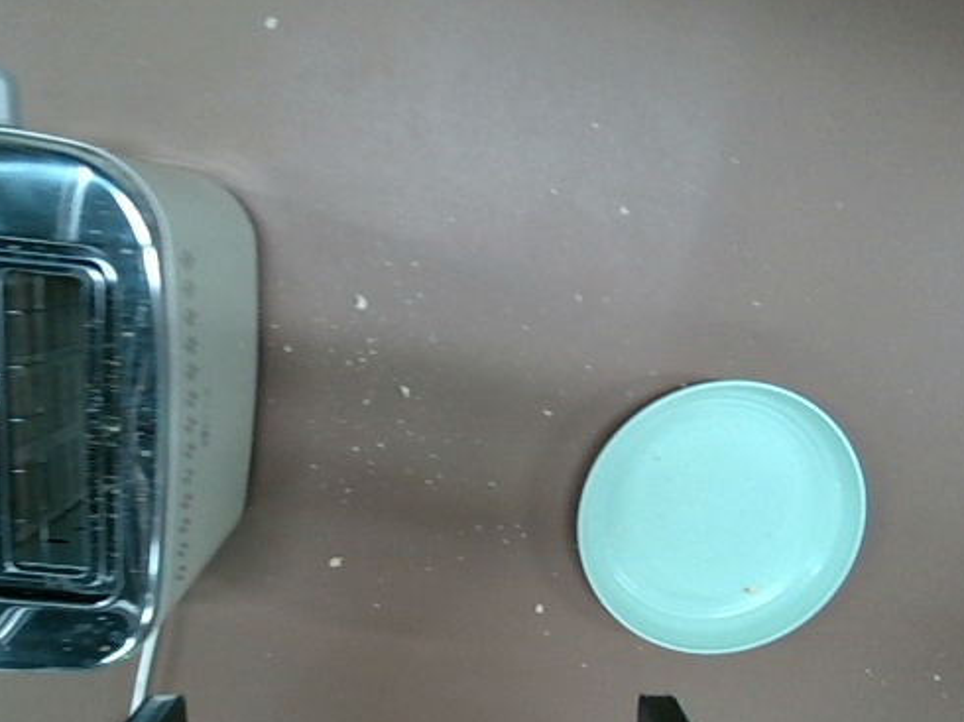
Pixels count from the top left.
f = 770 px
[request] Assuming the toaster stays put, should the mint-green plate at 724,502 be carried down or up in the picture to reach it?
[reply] Up.
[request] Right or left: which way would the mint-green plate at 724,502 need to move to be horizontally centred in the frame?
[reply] Left.
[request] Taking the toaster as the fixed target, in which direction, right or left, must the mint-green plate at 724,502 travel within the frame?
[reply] Left.
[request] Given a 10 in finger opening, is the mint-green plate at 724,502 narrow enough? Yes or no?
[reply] Yes.
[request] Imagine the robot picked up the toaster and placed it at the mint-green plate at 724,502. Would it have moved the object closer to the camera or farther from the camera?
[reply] Farther.
